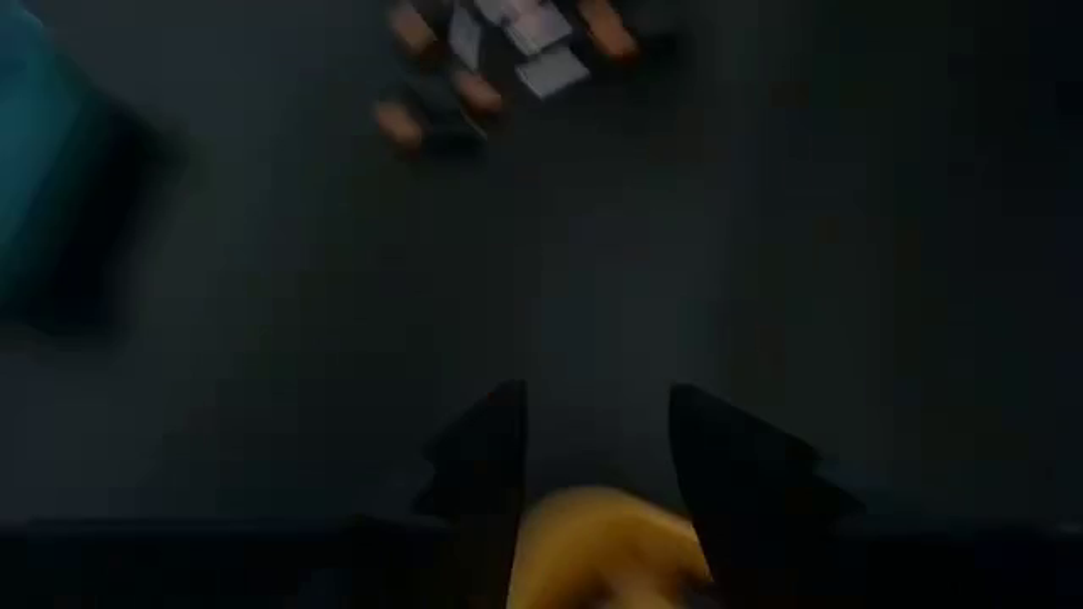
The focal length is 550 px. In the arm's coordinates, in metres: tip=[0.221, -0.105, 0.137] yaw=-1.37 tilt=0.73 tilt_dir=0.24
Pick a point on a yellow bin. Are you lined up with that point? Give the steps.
Yellow bin: pixel (593, 542)
Going straight down, the gripper lands at: (583, 470)
Error right in the picture ~ 0.001 m
Error up in the picture ~ -0.028 m
Picture right, in the arm's axes = (cos(yaw), sin(yaw)) = (cos(-1.37), sin(-1.37)) = (0.199, -0.980)
Picture up, in the arm's axes = (-sin(yaw), cos(yaw)) = (0.980, 0.199)
Move = error right * picture right + error up * picture up = 0.001 * (0.199, -0.980) + (-0.028) * (0.980, 0.199) = (-0.027, -0.007) m
Goal = tip + move = (0.221, -0.105) + (-0.027, -0.007) = (0.194, -0.112) m
Length of the move = sqrt((-0.027)**2 + (-0.007)**2) = 0.028 m
Lined up (within 0.02 m)? 0.028 >= 0.02, so no
